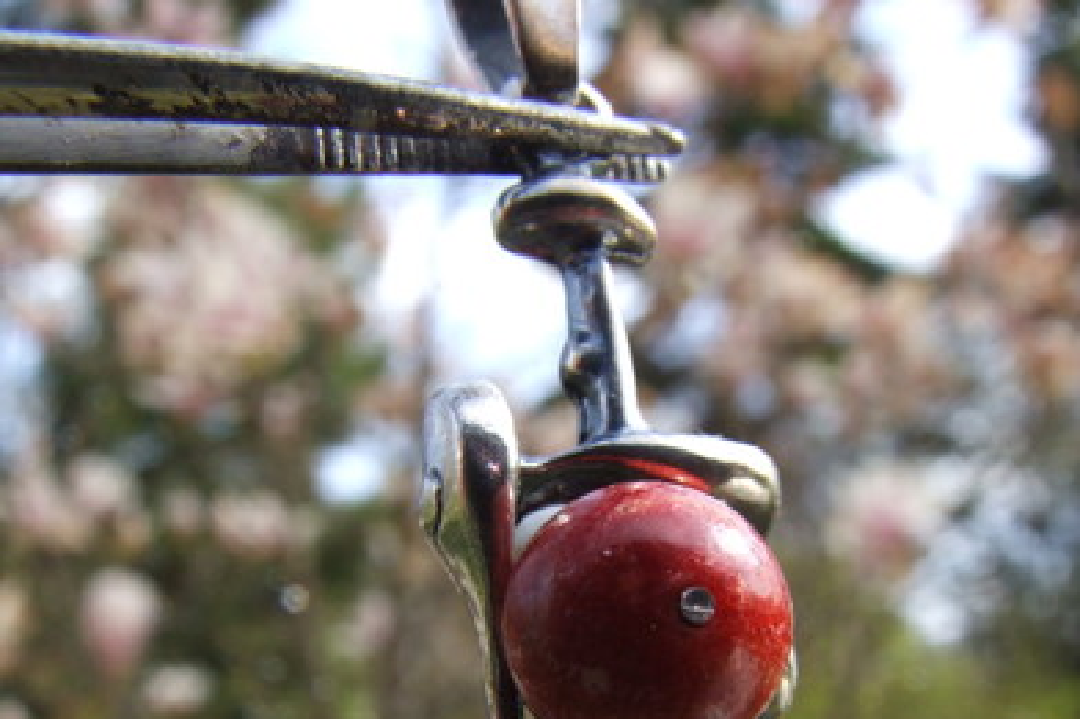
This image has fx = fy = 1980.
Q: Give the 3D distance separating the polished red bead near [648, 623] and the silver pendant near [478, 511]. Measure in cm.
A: 0.9 centimetres
